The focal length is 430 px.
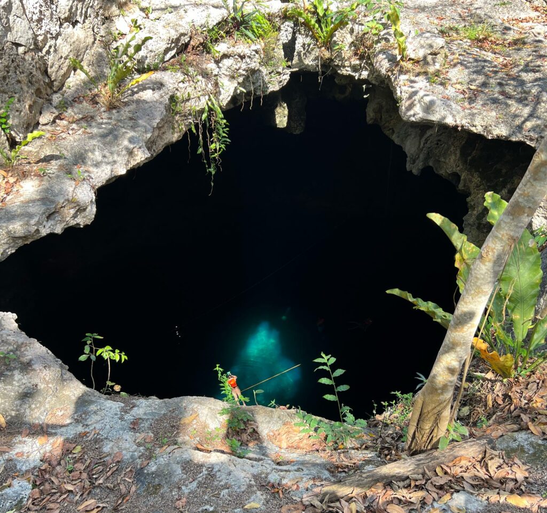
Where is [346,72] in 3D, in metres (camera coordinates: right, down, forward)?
(1.01, -2.56, 6.00)

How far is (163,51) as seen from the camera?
5172 millimetres

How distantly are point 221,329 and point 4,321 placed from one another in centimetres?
639

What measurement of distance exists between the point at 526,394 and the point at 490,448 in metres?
0.81

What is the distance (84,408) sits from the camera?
3346mm

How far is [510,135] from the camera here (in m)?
4.86

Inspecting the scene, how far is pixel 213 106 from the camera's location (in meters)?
5.25

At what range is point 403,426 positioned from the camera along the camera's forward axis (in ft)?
11.9

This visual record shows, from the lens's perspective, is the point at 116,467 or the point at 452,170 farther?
the point at 452,170

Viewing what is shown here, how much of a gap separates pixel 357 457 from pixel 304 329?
276 inches

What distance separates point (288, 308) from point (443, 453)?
25.9 feet

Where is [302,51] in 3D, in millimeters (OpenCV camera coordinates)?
(394, -2832, 5961)

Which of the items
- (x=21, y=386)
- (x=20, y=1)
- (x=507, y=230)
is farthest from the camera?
(x=20, y=1)

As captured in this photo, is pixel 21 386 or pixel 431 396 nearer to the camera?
pixel 431 396

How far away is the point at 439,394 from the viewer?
262cm

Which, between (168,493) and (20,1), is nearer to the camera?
(168,493)

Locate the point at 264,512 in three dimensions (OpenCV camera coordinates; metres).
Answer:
(-0.05, 1.50, 2.53)

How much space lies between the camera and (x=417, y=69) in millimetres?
5410

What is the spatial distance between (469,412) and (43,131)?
486 centimetres

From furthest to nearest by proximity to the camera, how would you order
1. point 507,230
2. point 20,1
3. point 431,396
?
point 20,1 → point 431,396 → point 507,230

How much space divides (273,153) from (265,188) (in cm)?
95

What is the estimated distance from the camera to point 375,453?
325 cm

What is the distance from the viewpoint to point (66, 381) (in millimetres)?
3494
